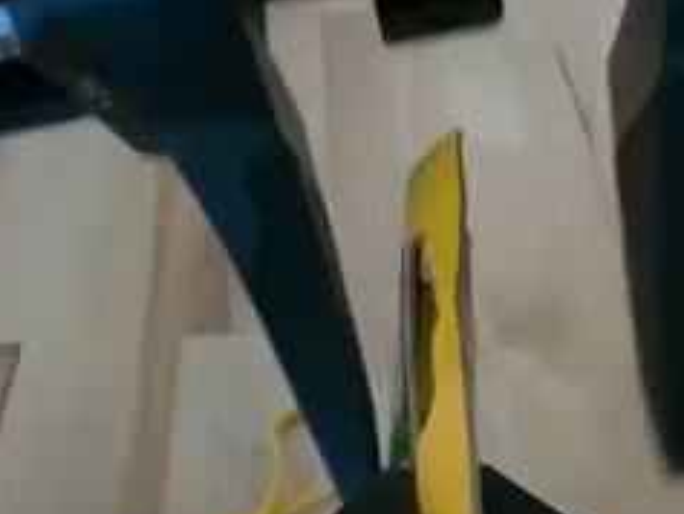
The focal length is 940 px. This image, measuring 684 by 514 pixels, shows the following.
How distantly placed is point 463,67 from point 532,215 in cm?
9.6

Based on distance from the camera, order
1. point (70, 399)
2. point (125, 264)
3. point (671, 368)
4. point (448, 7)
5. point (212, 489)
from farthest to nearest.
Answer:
point (125, 264), point (70, 399), point (212, 489), point (448, 7), point (671, 368)

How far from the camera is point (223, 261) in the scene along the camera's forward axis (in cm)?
28.4

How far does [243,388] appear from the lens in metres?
0.245

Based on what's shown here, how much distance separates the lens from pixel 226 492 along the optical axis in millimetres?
219

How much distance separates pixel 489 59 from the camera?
380 millimetres

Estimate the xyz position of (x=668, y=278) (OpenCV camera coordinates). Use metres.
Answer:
(0.042, 0.003, 0.120)

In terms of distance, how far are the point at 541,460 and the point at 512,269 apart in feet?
0.236

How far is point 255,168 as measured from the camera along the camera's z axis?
0.126m

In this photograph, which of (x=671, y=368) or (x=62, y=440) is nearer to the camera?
(x=671, y=368)

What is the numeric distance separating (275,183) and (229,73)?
1.5 centimetres

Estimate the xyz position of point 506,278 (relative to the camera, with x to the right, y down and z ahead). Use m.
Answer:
(0.049, 0.007, 0.277)

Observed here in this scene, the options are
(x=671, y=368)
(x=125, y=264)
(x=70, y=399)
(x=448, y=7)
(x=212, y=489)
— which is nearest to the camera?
(x=671, y=368)

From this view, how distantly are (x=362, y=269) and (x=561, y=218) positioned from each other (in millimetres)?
68

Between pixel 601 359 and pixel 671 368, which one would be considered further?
pixel 601 359

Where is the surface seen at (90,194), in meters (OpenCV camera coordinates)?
(-0.082, -0.020, 0.311)

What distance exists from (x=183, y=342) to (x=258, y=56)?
14.4 cm

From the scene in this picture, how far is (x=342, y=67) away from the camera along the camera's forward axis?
37.5 cm

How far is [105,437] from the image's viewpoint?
23.2 centimetres

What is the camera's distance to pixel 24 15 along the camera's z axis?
121 millimetres

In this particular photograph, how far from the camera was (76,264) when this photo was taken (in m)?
0.284

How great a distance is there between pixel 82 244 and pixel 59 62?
0.565ft

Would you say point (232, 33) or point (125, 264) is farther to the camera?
point (125, 264)
